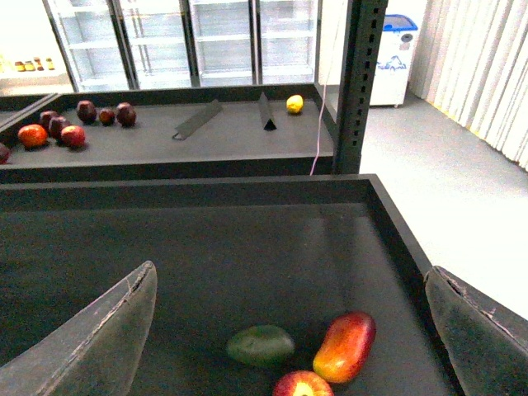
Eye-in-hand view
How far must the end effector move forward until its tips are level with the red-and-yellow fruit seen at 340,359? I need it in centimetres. 20.3 cm
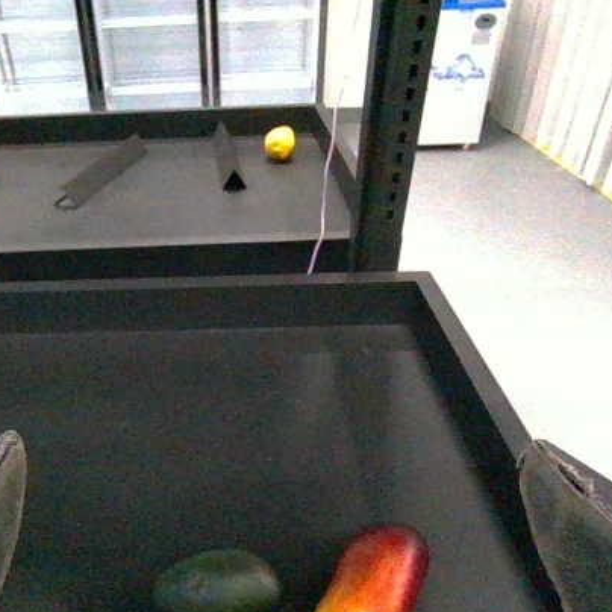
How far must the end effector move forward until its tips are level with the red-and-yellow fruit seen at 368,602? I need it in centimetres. 20.8 cm
